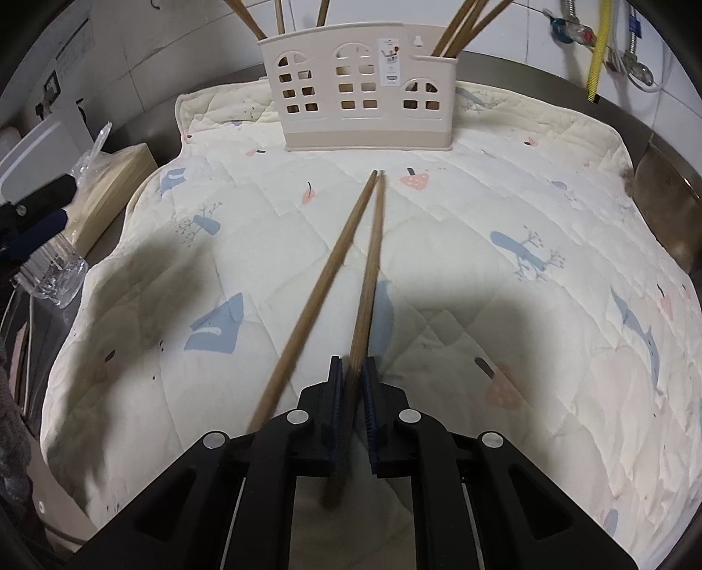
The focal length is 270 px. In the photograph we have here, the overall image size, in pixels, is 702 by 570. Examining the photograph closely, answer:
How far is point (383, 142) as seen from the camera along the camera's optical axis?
0.250 meters

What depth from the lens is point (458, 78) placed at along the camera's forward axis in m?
0.250

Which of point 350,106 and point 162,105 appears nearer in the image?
point 350,106

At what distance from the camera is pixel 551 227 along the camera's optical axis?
0.556ft

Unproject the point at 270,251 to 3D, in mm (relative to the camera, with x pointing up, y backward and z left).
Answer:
(33, -182, 56)

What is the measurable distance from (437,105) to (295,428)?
11.18 inches

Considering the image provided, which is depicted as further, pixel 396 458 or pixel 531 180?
pixel 531 180

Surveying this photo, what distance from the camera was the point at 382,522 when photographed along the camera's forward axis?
0.276 ft

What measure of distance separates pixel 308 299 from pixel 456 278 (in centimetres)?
8.7

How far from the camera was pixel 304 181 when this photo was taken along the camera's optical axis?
0.231 meters

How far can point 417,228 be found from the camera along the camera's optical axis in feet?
0.585

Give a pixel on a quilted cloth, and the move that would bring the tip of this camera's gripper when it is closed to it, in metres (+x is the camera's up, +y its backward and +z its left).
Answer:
(461, 262), offset (0.058, -0.028, -0.068)

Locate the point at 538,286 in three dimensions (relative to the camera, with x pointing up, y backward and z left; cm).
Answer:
(0.8, -14.1, -11.9)

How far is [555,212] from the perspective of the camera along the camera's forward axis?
180 mm

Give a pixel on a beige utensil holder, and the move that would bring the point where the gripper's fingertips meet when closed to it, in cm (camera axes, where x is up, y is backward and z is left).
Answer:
(360,94), offset (23.3, -7.7, -0.9)

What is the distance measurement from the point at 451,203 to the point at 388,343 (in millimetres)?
128

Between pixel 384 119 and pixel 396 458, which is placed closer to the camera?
pixel 396 458

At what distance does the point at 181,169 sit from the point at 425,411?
380mm

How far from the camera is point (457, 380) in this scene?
0.117 m
